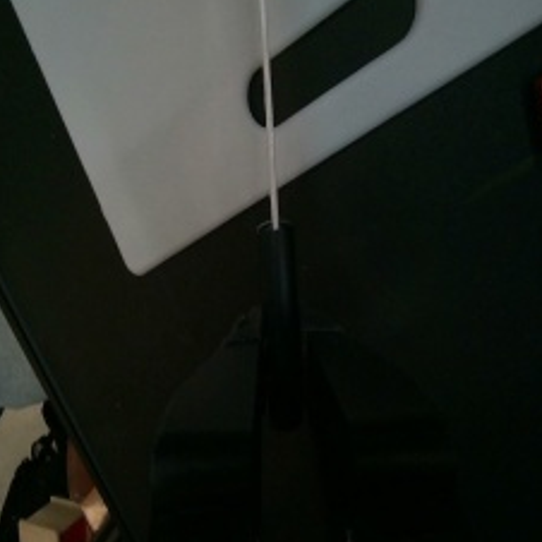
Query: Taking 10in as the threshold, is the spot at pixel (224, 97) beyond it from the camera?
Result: no
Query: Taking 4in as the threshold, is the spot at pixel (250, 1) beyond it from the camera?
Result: yes
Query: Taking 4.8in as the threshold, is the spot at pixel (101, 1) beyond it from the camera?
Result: yes
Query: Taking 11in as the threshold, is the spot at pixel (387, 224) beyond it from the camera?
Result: no
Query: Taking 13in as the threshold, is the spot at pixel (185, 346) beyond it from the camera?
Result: no
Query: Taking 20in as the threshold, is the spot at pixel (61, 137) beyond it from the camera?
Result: no
